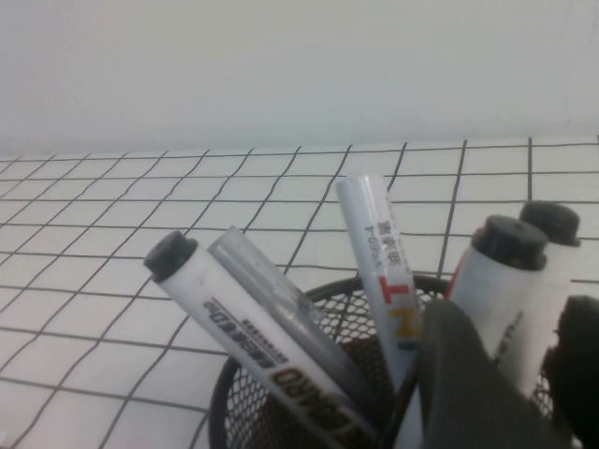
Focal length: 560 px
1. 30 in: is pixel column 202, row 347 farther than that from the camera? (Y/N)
N
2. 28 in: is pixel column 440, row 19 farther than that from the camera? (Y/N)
N
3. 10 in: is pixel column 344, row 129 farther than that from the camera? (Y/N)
Y
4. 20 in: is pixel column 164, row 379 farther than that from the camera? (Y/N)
N
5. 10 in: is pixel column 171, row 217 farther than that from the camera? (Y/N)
Y
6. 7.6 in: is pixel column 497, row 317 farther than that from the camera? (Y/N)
N
